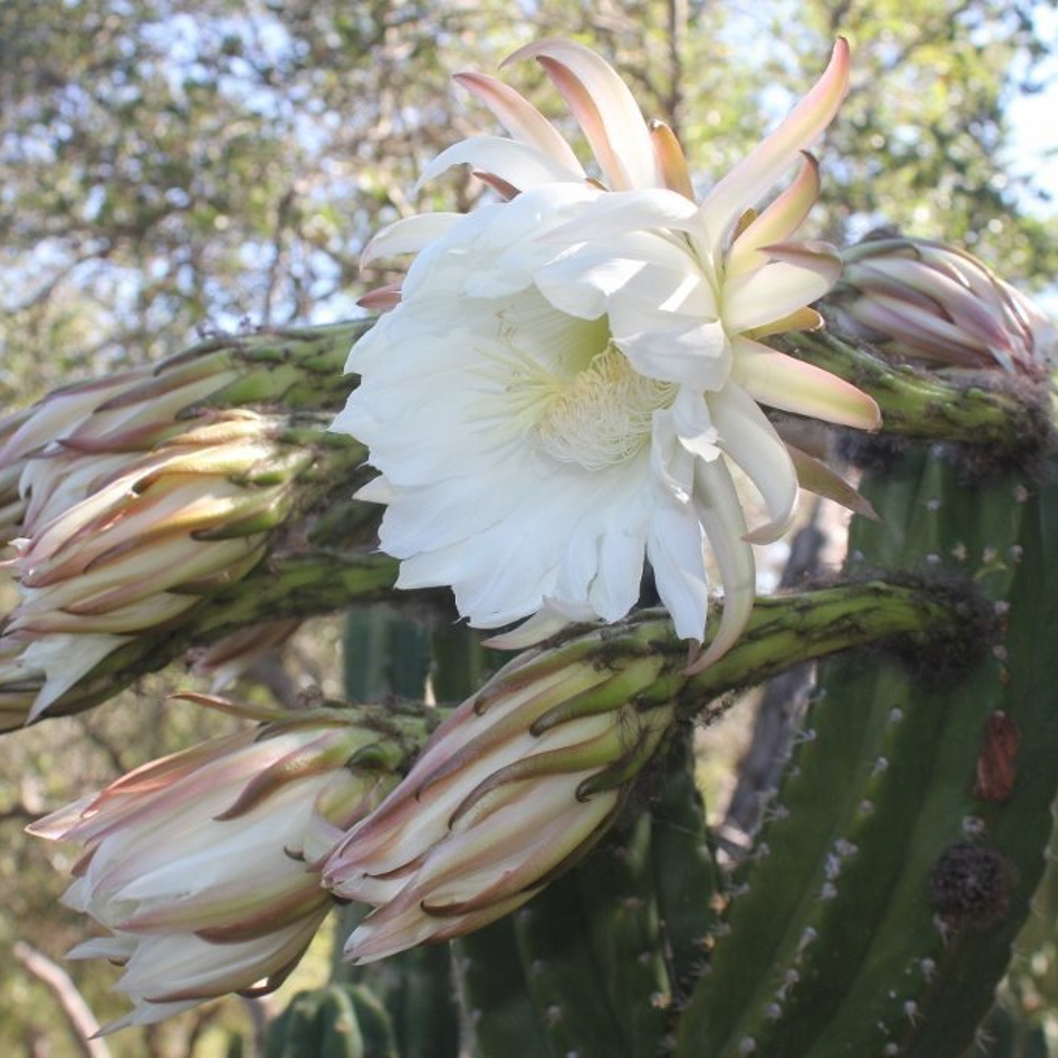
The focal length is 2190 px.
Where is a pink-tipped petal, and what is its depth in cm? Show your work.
Pixel: (779, 146)
Opposite edges: (710, 230), (851, 50)
Span in pixels = sqrt((851 - 710)^2 + (230 - 50)^2) = 229 px
Physical span: about 5.8 cm
Depth = focal length * physical span / span in pixels = 2190 * 5.8 / 229 = 55.5 cm
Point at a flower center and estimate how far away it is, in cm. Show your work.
Pixel: (600, 412)
Opposite edges: (539, 445), (671, 383)
Span in pixels = sqrt((671 - 539)^2 + (445 - 383)^2) = 146 px
Physical span: about 4.0 cm
Depth = focal length * physical span / span in pixels = 2190 * 4.0 / 146 = 60.0 cm
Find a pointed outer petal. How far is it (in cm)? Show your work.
Pixel: (725, 556)
Opposite edges: (721, 465), (728, 649)
Span in pixels = sqrt((728 - 721)^2 + (649 - 465)^2) = 184 px
Physical span: about 4.7 cm
Depth = focal length * physical span / span in pixels = 2190 * 4.7 / 184 = 55.9 cm
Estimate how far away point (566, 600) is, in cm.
55.8
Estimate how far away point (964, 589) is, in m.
0.72
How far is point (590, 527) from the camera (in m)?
0.57
